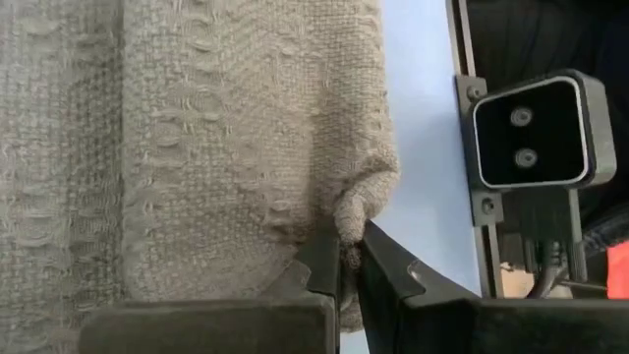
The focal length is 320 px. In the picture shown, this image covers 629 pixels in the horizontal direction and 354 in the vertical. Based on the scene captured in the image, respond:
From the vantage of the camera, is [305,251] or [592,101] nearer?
[305,251]

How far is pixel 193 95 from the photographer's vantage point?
94 millimetres

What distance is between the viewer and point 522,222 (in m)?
0.162

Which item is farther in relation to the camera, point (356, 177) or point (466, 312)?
point (356, 177)

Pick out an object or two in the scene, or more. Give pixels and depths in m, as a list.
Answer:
- mount (531,133): 0.145 m

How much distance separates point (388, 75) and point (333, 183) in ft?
0.222

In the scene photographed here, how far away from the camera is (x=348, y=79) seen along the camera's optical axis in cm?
11.8

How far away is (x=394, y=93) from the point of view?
0.150 m

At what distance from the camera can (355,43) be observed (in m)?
0.118

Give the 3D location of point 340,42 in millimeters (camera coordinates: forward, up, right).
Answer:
(119, 51, 9)

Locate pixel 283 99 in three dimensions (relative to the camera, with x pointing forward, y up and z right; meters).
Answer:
(0.113, 0.028, -0.012)

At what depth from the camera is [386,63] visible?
0.150 meters

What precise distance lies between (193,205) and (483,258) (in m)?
0.152

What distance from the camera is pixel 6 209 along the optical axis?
80 mm

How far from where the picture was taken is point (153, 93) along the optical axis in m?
0.089

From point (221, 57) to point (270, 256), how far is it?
6.6 cm

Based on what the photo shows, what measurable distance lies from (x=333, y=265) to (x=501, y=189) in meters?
0.124
